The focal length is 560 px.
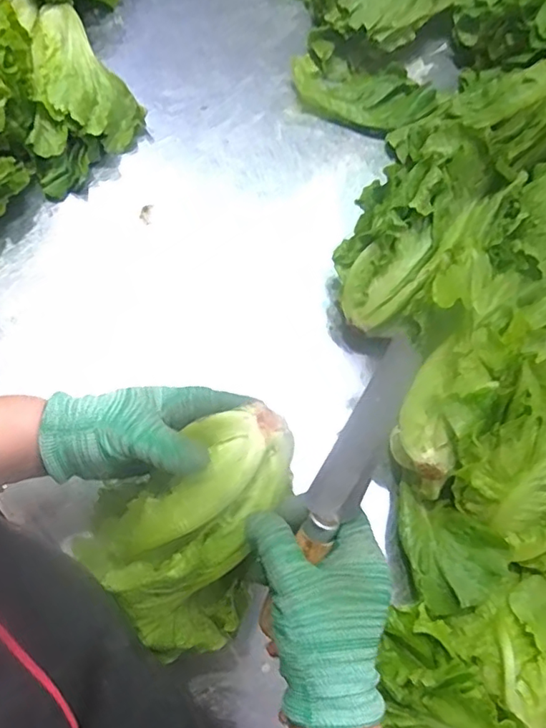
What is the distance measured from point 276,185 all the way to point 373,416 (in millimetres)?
355

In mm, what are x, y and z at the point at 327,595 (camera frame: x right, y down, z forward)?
(25, 123, 283)

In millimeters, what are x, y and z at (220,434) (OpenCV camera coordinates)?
(-36, 46, 333)

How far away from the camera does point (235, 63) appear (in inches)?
23.85

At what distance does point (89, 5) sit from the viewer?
59.5cm

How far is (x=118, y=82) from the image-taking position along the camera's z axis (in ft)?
1.823

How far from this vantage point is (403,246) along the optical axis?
468 millimetres

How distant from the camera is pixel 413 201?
0.457m

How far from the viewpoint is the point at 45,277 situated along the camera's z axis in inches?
19.76

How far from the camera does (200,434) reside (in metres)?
0.335

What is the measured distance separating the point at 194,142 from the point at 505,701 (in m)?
0.543

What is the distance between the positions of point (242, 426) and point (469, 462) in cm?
17.8

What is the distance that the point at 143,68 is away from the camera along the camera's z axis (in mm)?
591

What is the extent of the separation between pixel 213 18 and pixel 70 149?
0.226 m

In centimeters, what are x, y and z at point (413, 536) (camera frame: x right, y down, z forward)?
(10.6, 14.2, 44.6)

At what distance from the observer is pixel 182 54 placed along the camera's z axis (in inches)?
23.69

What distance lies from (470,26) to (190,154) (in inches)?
11.64

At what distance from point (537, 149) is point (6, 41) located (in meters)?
0.449
